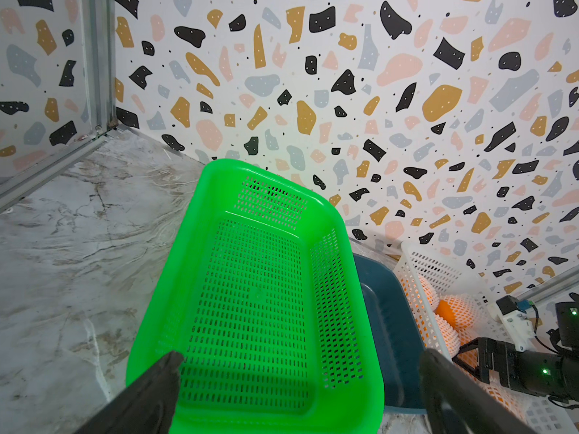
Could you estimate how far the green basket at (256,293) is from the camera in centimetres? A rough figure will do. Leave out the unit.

38

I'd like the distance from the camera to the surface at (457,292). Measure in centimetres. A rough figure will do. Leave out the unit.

57

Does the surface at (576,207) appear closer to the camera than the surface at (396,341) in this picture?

no

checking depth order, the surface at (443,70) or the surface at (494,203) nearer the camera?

surface at (443,70)

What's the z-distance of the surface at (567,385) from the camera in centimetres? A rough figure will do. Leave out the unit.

31

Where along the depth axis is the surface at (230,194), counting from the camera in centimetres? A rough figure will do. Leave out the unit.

44

